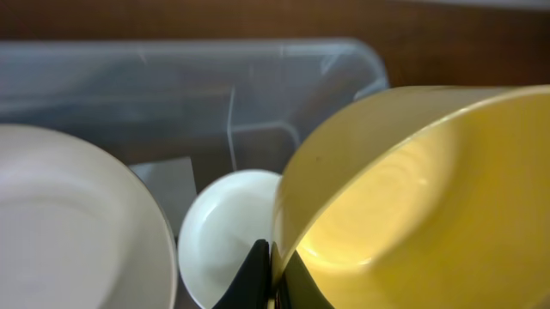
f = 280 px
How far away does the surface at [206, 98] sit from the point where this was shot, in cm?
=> It's about 21.4cm away.
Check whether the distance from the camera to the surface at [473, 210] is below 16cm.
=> Yep
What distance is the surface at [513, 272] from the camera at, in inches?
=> I'd say 4.7in.
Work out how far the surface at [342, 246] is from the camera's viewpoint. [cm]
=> It's roughly 13.5cm from the lens.
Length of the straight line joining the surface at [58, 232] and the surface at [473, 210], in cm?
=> Estimated: 27.3cm.
